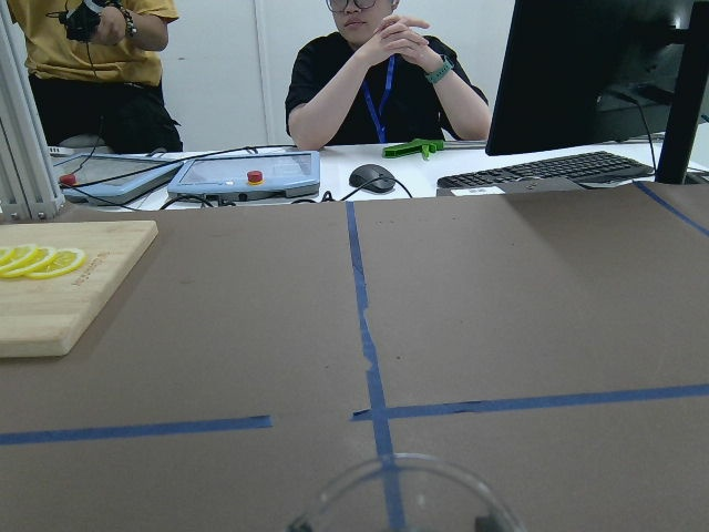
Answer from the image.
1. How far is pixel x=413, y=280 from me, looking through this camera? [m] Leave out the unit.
0.499
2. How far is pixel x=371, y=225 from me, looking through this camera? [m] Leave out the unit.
0.621
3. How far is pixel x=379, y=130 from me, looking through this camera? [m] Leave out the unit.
1.328
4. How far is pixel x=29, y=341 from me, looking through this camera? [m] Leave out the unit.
0.396
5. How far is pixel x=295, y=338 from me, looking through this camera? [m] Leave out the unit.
0.419
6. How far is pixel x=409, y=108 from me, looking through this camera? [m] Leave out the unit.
1.339
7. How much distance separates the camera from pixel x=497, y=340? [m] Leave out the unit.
0.410
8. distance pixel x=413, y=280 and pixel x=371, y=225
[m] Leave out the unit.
0.143
